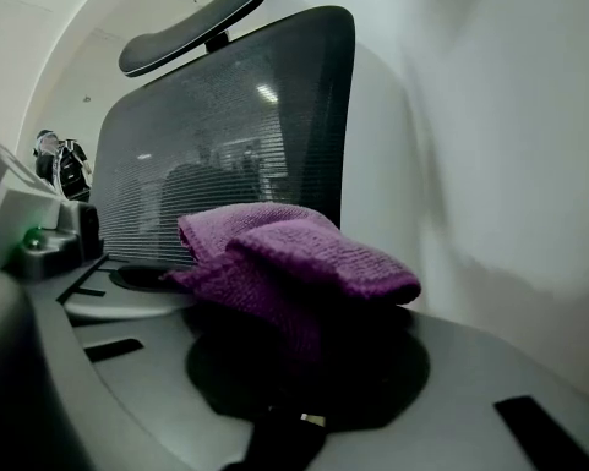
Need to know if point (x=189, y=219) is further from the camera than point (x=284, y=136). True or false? False
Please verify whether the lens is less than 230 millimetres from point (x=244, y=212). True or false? True
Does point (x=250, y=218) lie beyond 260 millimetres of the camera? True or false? False
